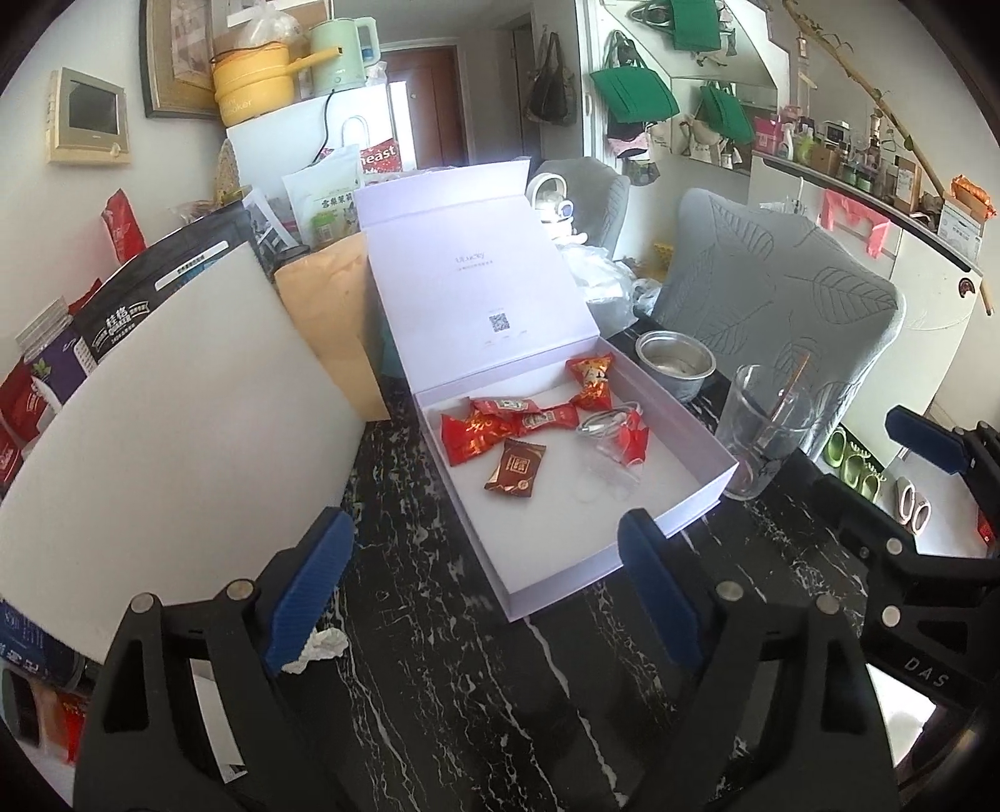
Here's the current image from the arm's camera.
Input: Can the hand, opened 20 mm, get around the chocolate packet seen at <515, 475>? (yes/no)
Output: No.
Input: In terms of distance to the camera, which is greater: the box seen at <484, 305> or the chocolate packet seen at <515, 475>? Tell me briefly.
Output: The box is deeper.
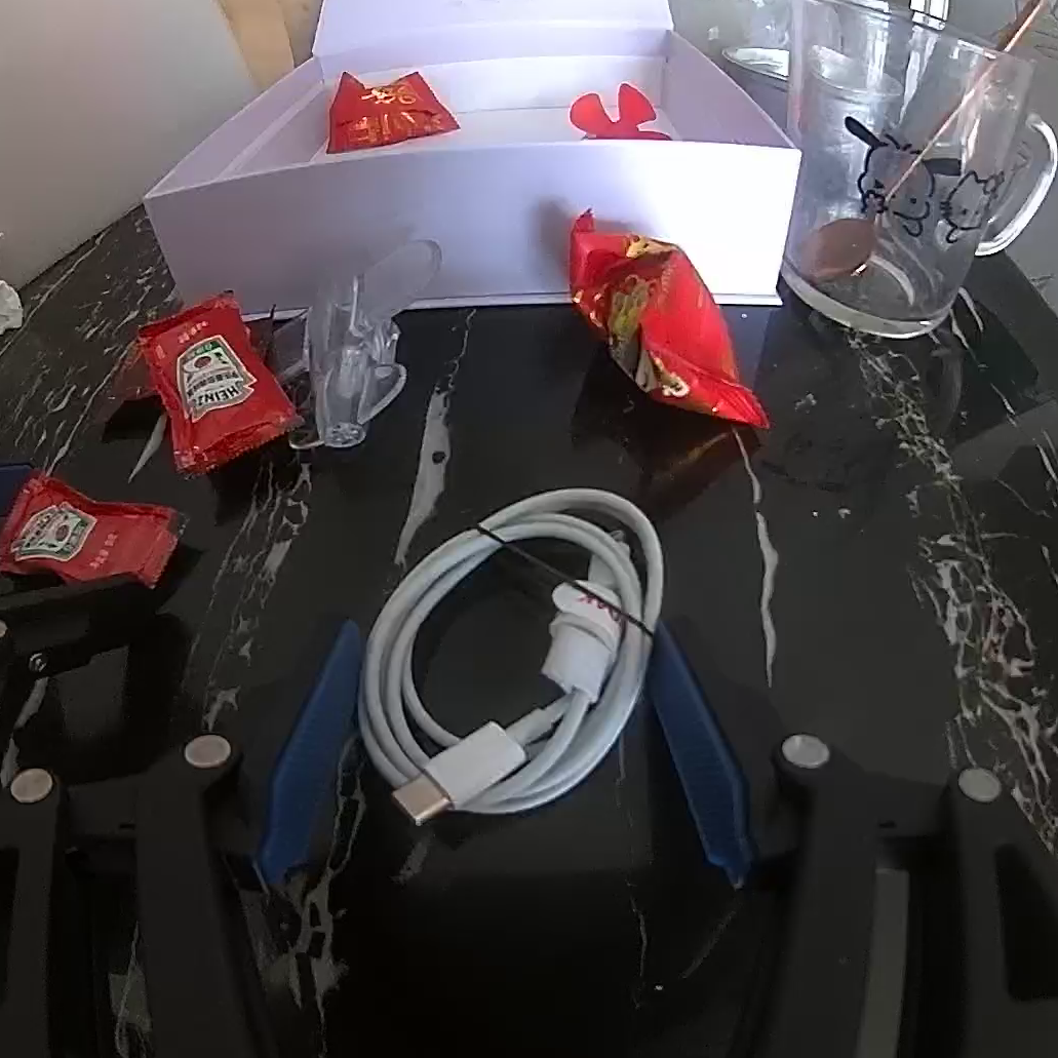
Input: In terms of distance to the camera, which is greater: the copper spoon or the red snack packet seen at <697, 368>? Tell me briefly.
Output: The copper spoon is deeper.
